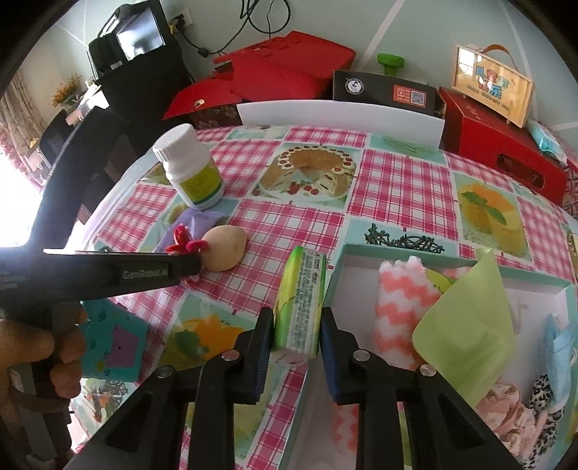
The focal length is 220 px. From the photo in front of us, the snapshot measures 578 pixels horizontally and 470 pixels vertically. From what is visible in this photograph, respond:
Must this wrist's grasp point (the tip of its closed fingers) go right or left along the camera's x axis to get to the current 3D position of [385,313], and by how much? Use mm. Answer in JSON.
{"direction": "right", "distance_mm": 55}

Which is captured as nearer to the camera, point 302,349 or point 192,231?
point 302,349

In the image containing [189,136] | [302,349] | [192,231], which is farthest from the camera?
[192,231]

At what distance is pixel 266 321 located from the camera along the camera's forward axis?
0.100 meters

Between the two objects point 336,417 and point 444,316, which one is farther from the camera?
point 336,417

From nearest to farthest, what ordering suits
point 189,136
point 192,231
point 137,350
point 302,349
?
1. point 302,349
2. point 137,350
3. point 189,136
4. point 192,231

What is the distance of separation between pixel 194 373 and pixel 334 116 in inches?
16.17

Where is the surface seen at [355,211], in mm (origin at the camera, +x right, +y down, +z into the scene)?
(64, -44, 218)

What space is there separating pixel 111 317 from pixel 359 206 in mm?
260

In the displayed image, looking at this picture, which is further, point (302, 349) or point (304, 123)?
point (304, 123)

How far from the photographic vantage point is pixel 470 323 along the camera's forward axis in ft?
0.327

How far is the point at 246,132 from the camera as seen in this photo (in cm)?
34.7

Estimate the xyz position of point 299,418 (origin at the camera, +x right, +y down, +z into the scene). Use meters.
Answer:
(0.004, 0.104, 0.113)

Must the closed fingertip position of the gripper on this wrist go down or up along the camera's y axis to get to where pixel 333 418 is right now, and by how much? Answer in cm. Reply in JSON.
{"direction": "down", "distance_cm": 7.7}

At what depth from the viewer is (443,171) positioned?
230 mm

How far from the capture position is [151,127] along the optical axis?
51.6 cm

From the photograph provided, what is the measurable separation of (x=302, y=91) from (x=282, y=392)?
0.440 meters

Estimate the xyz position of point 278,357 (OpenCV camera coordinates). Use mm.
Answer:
(-7, 52, 105)

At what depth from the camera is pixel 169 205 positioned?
0.283 metres

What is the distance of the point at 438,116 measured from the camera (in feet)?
0.864

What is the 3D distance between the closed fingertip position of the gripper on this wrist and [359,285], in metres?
0.069

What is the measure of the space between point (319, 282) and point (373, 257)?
68mm

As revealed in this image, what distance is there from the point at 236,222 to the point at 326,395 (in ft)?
0.637

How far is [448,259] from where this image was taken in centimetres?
14.3

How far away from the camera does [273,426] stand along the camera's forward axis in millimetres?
127

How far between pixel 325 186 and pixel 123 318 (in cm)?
25.2

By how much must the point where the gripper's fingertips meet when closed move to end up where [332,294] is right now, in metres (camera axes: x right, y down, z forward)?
(0.028, -0.008, 0.029)
